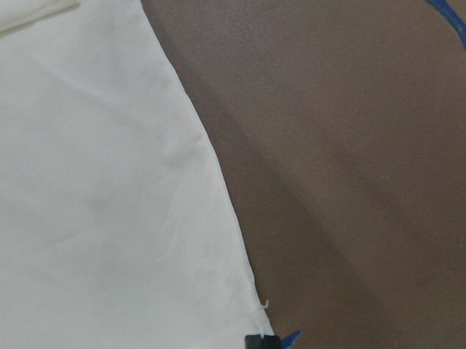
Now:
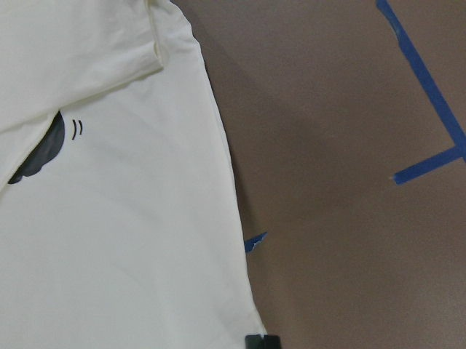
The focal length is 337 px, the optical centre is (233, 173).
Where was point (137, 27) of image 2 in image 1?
[89, 33]
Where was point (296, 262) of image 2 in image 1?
out of view
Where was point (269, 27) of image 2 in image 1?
[274, 25]
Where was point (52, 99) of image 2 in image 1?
out of view
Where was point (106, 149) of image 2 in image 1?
[40, 205]
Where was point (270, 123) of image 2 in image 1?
[287, 156]
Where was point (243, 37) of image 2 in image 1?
[239, 40]
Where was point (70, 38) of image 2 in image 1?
out of view
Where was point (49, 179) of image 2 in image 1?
out of view
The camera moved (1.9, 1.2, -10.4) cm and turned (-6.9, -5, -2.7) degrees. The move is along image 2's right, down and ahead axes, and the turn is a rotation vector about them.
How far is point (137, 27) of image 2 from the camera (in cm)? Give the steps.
Same point in image 1: (89, 33)
Lens distortion: small
Corrected for the turn = (89, 33) rotated by (6.9, 5, 2.7) degrees = (123, -18)
Parallax in y = -18 - 27 = -45 px
Pixels from centre = -18 - 173 = -191 px
Depth = (focal length * move down - pixels from centre * move ahead) / parallax = (337 * 1.2 - (-191) * (-10.4)) / (-45) = (404.4 - 1986.4) / (-45) = -1582 / (-45) = 35.2 cm
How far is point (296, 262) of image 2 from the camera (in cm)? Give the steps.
Same point in image 1: out of view, so can't triangulate
Depth ~ 29.3 cm
